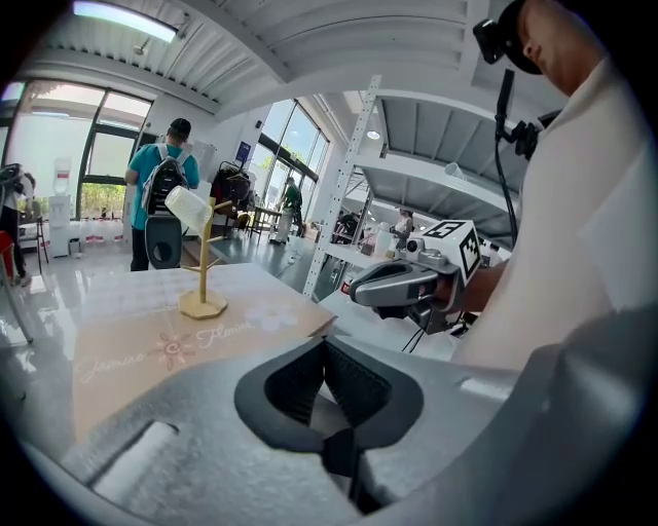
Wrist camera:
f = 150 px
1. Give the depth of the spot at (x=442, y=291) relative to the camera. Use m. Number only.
0.17
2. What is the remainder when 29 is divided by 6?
The remainder is 5.
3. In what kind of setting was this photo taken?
The photo was taken in a bright indoor space with large windows and a shiny floor.
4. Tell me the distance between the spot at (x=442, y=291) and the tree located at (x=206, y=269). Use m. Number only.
0.57
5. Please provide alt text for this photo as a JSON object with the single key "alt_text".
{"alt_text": "Wide-angle view from a gripper facing a table with a white cup hanging on a wooden stand, with people in a bright indoor space behind it."}
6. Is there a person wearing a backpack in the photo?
Yes, a person in the background is wearing a backpack.
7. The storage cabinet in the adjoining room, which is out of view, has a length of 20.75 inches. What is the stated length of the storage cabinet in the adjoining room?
The stated length of the storage cabinet is 20.75 inches.
